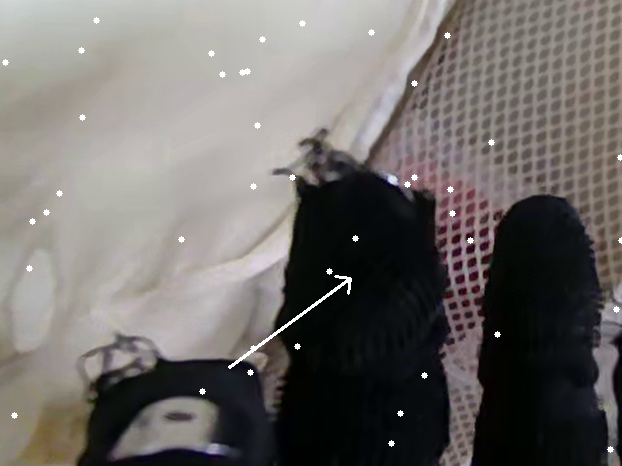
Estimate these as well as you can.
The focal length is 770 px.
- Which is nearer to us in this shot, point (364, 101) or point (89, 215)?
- Point (89, 215).
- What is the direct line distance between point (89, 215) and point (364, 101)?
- 2.5 in.
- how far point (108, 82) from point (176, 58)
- 0.4 in.
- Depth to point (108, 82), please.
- 4.7 in.
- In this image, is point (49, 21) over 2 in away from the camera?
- Yes.
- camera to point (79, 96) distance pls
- 4.6 in.
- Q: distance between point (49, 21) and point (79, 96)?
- 0.5 in.
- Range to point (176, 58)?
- 4.9 in.
